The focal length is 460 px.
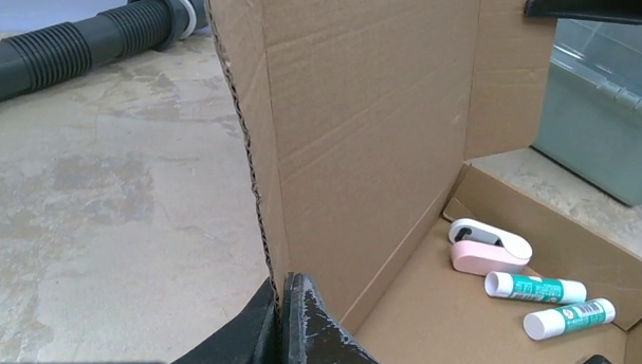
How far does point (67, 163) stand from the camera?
36.1cm

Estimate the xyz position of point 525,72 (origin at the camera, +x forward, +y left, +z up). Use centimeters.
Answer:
(35.5, -15.7, 8.4)

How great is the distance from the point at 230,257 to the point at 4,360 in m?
0.147

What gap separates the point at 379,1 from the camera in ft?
0.635

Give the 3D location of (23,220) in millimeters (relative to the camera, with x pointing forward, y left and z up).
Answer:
(312, 208, -27)

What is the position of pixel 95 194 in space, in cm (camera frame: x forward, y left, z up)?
(34.5, 17.3, -1.0)

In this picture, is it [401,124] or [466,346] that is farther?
[466,346]

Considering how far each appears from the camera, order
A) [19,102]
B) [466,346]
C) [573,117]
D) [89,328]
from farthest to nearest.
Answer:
[573,117] → [19,102] → [466,346] → [89,328]

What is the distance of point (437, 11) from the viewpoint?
25.7 cm

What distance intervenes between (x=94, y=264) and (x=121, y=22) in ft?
0.890

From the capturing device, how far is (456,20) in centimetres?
28.8

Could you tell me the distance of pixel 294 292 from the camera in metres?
0.127

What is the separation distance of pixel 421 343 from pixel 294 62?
23.2cm

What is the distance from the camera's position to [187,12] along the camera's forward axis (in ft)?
1.710

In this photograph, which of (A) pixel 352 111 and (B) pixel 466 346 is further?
(B) pixel 466 346

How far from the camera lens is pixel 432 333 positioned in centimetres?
31.4

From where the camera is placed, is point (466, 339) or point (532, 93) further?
point (532, 93)

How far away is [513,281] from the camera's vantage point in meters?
0.347

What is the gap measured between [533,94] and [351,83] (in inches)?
9.37

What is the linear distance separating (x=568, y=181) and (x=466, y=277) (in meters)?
0.243

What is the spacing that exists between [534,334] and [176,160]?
1.047 ft

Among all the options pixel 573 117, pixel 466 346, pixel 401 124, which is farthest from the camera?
pixel 573 117

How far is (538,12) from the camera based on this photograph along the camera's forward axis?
1.072 ft
